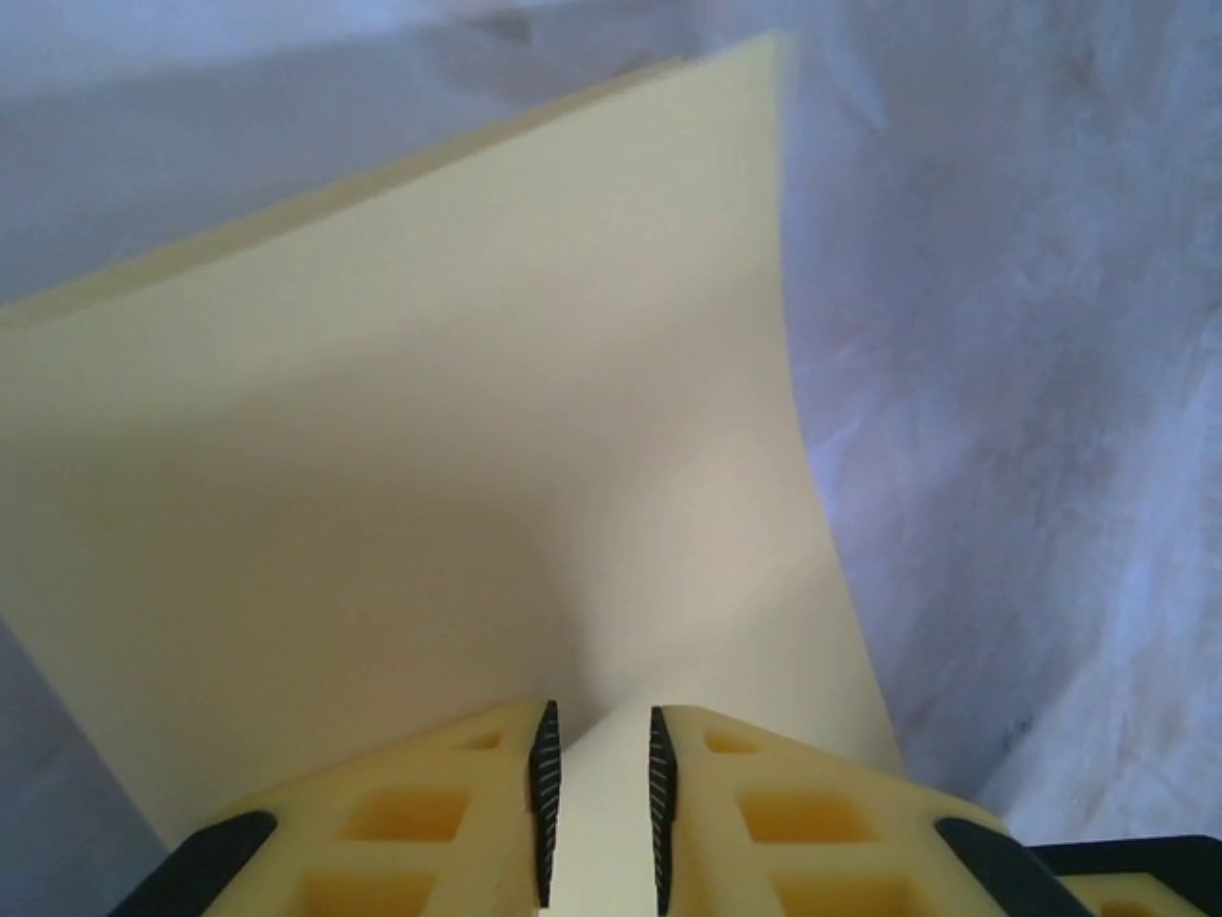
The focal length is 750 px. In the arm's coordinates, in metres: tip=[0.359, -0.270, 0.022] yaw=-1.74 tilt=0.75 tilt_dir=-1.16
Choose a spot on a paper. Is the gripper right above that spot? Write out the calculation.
Paper: at (417, 457)
Going straight down, the gripper lands at: (575, 723)
Offset right in the image ≈ -0.022 m
Offset up in the image ≈ 0.036 m
Image right, in the arm's axes = (cos(yaw), sin(yaw)) = (cos(-1.74), sin(-1.74)) = (-0.168, -0.986)
Image up, in the arm's axes = (-sin(yaw), cos(yaw)) = (0.986, -0.168)
Move = offset right · image right + offset up · image up = -0.022 · (-0.168, -0.986) + 0.036 · (0.986, -0.168) = (0.039, 0.016) m
New position = tip + move = (0.359, -0.270) + (0.039, 0.016) = (0.398, -0.254) m
Distance to move = √(0.039² + 0.016²) = 0.042 m
Lined up (within 0.02 m)? 0.042 ≥ 0.02, so no
